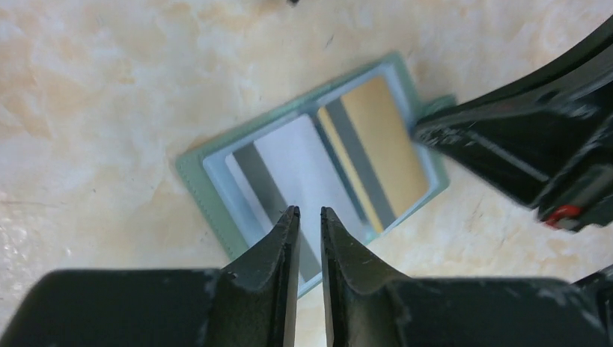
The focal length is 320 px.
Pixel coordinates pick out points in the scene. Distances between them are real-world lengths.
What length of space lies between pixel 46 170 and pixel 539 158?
0.244 m

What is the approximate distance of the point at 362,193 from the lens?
0.677ft

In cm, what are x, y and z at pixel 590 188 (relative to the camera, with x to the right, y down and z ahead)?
(12.8, 0.7, 14.2)

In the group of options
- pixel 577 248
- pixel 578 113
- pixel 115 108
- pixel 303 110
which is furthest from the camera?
pixel 577 248

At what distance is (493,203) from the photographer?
0.258 metres

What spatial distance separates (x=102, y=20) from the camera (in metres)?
0.154

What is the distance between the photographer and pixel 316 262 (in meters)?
0.197

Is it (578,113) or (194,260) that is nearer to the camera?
(578,113)

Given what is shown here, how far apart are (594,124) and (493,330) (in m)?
0.156

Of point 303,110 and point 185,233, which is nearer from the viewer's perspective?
point 185,233

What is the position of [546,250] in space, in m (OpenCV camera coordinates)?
(0.216, 0.069, 0.286)

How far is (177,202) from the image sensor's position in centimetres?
17.0

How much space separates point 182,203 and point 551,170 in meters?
0.192

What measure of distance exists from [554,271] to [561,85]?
0.230 metres

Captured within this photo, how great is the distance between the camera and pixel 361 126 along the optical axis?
202 mm

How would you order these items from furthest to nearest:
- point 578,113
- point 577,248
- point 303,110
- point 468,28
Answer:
point 577,248 > point 468,28 > point 303,110 > point 578,113

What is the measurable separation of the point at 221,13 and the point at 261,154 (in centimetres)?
7.9

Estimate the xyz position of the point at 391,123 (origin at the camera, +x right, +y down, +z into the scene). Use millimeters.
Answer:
(56, -33, 212)

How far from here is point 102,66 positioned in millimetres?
155

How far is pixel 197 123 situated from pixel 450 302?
16.3 cm

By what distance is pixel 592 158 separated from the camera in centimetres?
13.9

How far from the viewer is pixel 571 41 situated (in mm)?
285

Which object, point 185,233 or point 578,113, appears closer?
point 578,113
